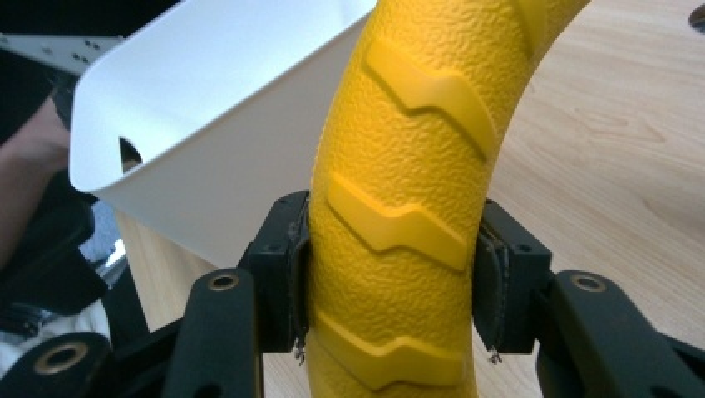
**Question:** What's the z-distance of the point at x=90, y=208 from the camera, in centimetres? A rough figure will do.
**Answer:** 54 centimetres, roughly.

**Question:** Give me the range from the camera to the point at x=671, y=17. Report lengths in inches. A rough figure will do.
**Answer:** Approximately 12 inches.

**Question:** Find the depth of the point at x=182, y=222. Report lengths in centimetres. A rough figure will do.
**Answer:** 23 centimetres or so.

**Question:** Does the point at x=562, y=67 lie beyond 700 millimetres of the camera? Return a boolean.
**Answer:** false

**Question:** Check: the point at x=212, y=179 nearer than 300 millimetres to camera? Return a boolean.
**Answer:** true

